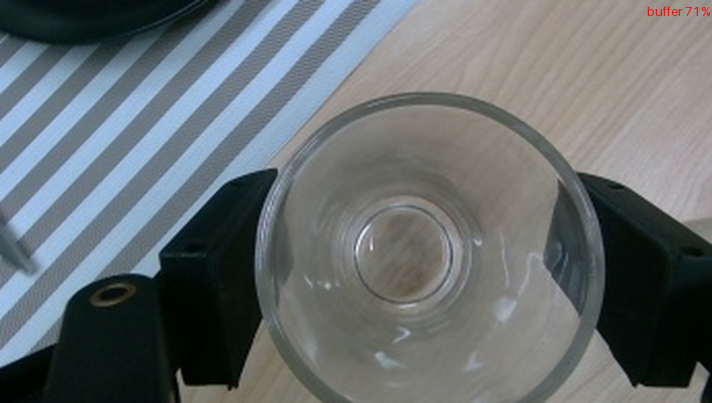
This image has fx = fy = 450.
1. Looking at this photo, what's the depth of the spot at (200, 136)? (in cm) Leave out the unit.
23.2
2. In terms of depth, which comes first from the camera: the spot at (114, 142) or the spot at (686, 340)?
spot at (686, 340)
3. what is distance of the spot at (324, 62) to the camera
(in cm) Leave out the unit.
22.8
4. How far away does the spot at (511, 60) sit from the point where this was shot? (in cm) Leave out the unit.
21.6
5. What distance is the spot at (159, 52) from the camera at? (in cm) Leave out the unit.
24.0
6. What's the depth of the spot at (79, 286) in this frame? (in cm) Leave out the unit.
23.1
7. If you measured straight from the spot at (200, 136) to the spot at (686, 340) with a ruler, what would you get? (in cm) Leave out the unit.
21.6
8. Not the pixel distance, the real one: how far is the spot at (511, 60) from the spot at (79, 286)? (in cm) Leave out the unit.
24.4
